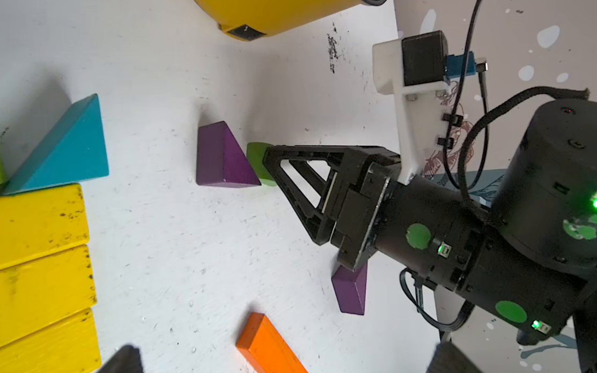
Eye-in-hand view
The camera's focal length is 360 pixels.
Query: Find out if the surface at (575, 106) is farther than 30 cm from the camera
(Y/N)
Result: N
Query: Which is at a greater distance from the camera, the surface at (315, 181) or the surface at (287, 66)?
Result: surface at (287, 66)
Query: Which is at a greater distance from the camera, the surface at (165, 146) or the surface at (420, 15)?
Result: surface at (420, 15)
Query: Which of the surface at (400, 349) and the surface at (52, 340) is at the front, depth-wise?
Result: surface at (52, 340)
